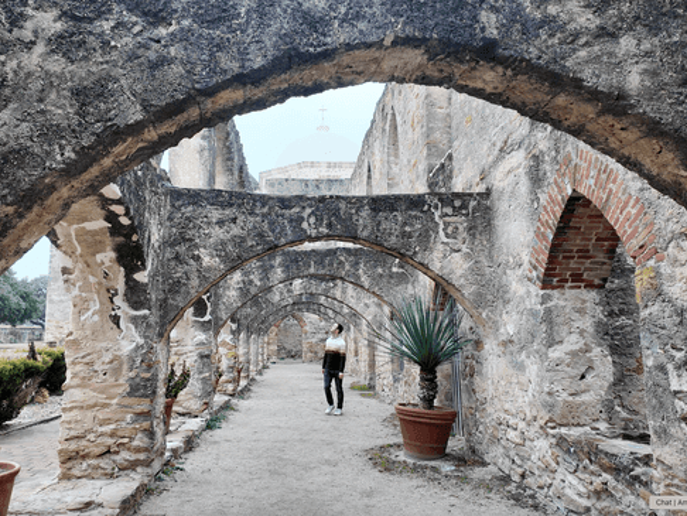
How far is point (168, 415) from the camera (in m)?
6.37
